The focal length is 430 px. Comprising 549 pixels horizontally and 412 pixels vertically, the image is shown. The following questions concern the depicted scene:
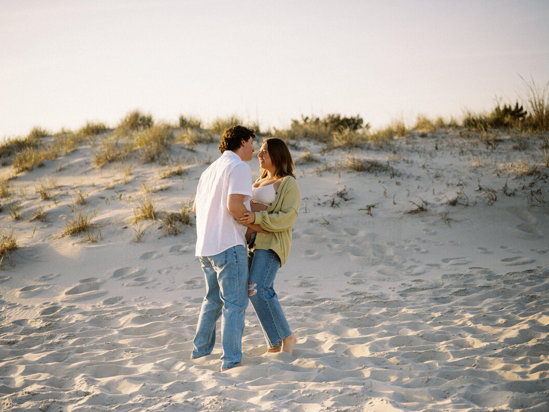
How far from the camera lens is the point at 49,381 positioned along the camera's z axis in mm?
3351

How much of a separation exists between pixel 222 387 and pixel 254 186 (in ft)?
5.87

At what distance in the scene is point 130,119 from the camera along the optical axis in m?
14.5

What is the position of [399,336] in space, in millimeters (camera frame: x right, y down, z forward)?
(1164, 1219, 4032)

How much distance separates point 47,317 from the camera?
16.4 ft

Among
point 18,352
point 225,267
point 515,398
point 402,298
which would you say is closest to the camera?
point 515,398

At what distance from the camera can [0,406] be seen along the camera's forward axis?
291 centimetres

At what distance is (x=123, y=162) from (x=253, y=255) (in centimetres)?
865

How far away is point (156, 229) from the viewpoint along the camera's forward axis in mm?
7653

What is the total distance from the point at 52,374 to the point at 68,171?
30.4 feet

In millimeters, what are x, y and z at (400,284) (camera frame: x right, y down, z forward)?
(1693, 1050, 5793)

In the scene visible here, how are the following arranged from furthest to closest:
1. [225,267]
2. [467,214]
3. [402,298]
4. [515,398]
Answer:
[467,214], [402,298], [225,267], [515,398]

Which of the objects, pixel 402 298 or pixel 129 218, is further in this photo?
pixel 129 218

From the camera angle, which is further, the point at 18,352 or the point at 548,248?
the point at 548,248

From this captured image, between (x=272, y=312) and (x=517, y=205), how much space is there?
6.41 meters

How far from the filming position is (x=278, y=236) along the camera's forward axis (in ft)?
12.2

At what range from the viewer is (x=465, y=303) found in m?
4.88

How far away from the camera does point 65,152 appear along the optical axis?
41.5 feet

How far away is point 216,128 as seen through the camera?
13279 millimetres

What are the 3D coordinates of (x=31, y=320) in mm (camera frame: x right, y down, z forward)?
(-2859, 1342, 4931)

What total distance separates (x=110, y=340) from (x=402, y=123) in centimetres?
1232

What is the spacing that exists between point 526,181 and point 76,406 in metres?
8.91

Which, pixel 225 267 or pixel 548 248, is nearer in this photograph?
pixel 225 267
